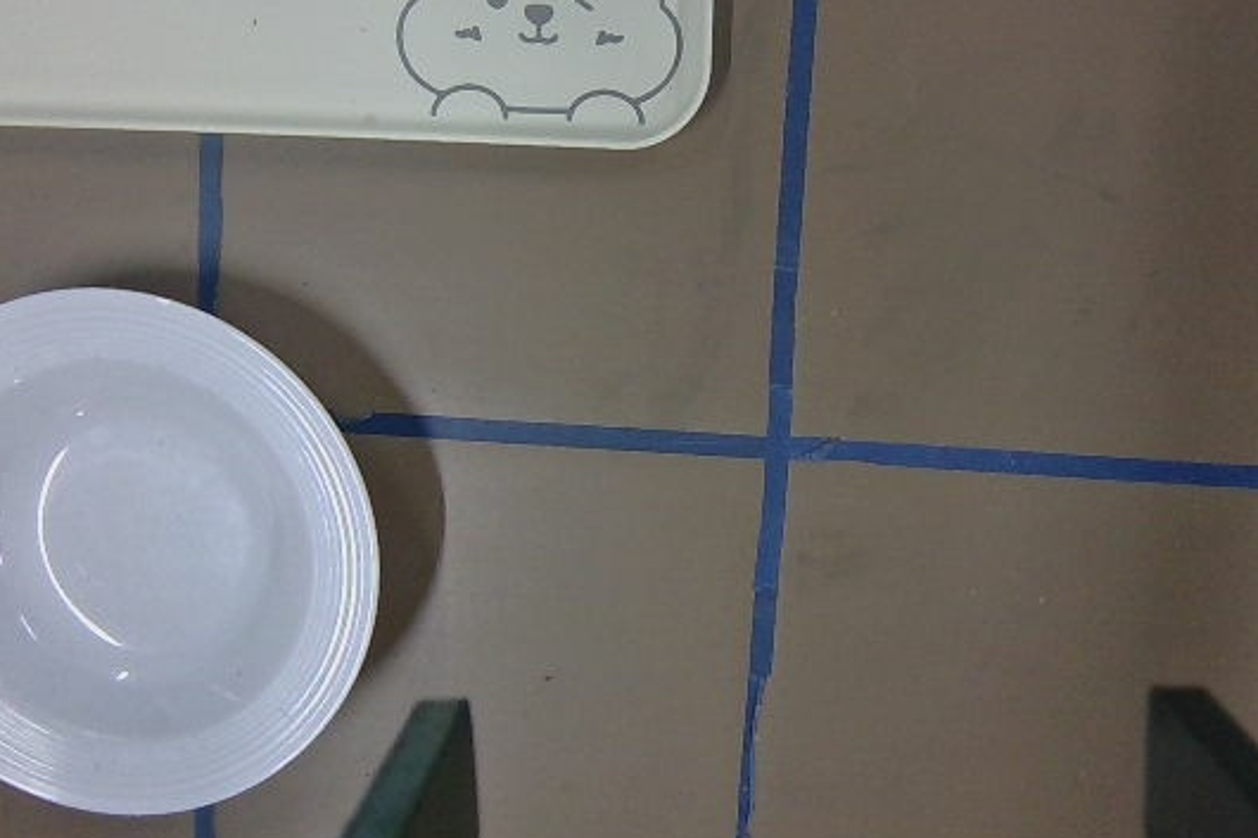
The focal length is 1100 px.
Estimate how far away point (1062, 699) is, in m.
0.481
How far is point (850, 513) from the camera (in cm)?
47.3
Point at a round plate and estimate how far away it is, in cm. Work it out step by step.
Pixel: (172, 556)
Edge pixels: (167, 302), (167, 810)
Size in the image = 810 − 302 = 508 px
Real size ≈ 21.6 cm
Depth = focal length × real size / size in the image = 1100 × 21.6 / 508 = 46.8 cm
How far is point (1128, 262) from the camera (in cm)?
45.7
